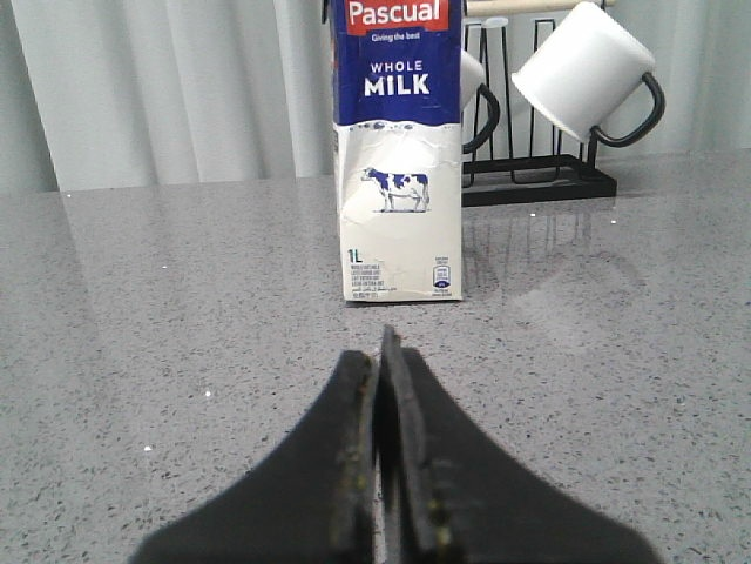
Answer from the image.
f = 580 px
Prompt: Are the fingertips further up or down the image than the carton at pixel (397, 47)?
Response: Down

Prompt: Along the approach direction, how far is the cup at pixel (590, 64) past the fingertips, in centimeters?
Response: 40.6cm

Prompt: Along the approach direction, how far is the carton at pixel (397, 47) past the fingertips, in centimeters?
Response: 23.0cm

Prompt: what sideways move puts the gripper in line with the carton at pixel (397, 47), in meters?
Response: 0.015m right

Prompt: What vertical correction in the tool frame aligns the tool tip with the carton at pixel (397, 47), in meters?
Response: 0.069m up

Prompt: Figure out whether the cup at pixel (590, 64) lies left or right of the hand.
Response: Right

